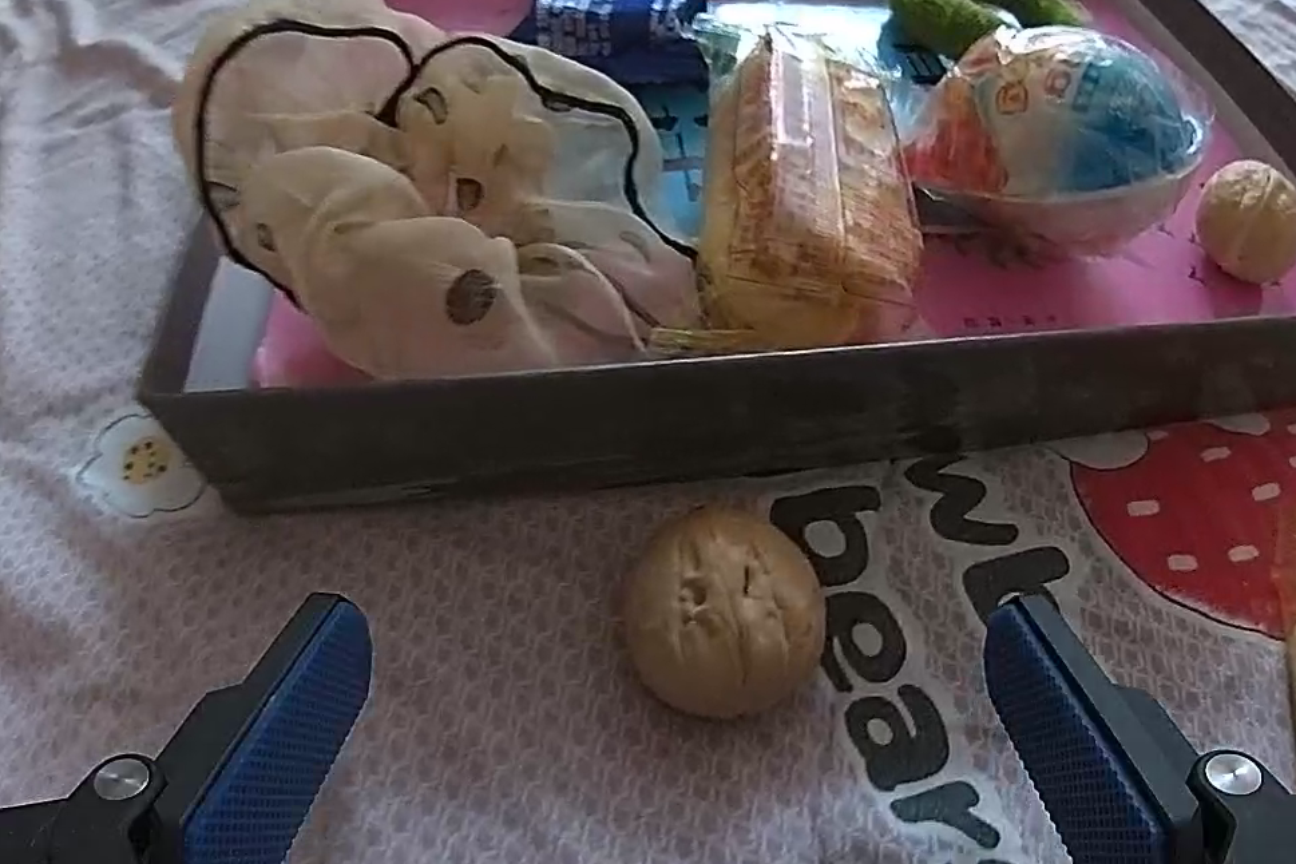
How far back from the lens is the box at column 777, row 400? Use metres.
0.140 m
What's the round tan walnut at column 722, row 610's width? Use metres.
0.033 m
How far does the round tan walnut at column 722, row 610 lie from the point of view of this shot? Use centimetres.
12.0 cm
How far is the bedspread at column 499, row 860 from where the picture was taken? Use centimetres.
10.8 cm
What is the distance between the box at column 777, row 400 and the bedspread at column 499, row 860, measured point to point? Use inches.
3.5 in
